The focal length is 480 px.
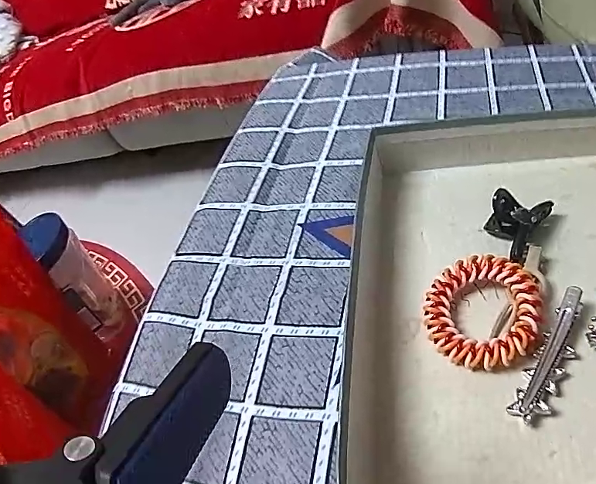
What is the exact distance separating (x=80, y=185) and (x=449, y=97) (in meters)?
1.479

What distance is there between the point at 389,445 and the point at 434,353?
0.046m

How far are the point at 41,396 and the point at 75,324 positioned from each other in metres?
0.093

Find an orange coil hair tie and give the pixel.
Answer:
(484,312)

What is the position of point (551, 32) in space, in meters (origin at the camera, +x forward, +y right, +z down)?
(0.596, 0.369, -0.321)

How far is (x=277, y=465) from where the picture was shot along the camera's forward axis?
7.39 inches

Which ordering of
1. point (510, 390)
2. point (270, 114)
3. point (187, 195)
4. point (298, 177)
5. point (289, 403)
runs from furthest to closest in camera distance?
point (187, 195), point (270, 114), point (298, 177), point (289, 403), point (510, 390)

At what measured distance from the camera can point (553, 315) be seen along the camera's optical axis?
0.617ft

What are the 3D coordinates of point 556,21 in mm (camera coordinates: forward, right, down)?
(578, 369, -333)

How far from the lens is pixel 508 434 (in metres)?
0.162

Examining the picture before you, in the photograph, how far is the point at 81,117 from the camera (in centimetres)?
121.7

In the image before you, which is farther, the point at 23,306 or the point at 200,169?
the point at 200,169

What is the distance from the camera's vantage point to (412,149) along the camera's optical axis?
27.4cm

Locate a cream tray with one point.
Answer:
[577,146]

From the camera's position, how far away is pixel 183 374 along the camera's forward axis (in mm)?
99

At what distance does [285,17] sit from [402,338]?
2.873 ft

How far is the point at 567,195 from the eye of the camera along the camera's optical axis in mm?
233

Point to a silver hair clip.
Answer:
(546, 370)

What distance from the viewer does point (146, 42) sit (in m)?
1.069

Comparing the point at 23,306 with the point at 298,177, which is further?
the point at 23,306
